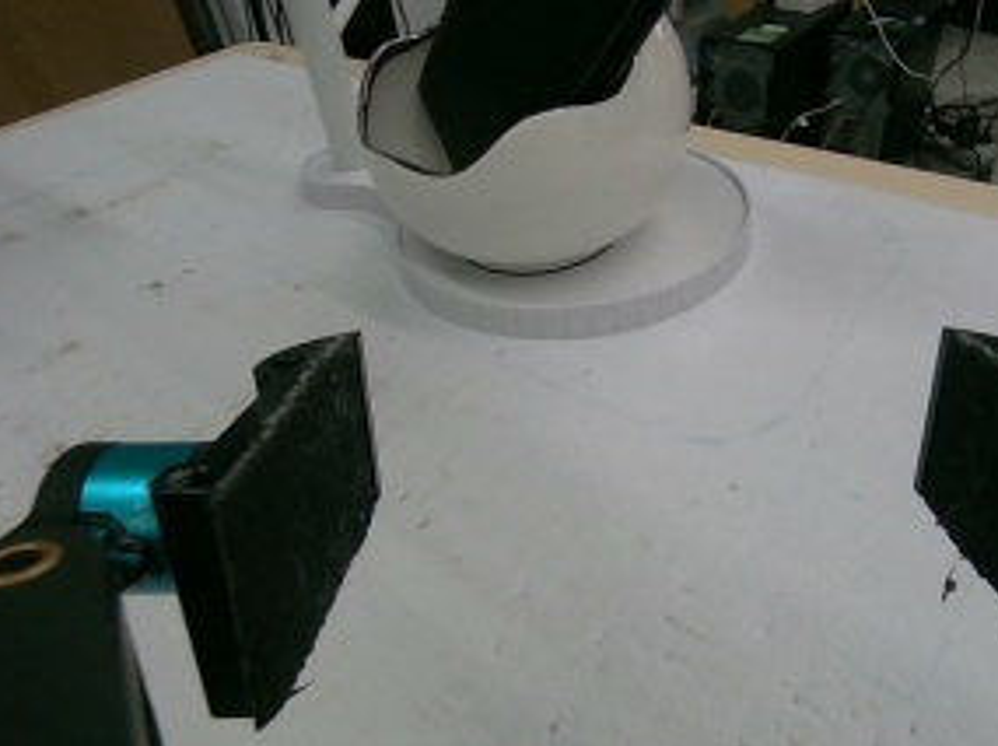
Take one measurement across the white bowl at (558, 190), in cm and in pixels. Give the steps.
Physical size ≈ 12.3 cm
Opposite edges: (364, 159), (686, 140)
Size in pixels = √((686 - 364)² + (159 - 140)²) = 323 px
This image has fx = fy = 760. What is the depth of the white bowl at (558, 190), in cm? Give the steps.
Depth = focal length · physical size / size in pixels = 760 · 12.3 / 323 = 28.9 cm
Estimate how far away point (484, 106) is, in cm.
29.6
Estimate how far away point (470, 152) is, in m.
0.31
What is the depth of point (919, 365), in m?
0.28
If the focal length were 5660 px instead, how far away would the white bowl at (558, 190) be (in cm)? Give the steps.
Depth = focal length · physical size / size in pixels = 5660 · 12.3 / 323 = 215.5 cm
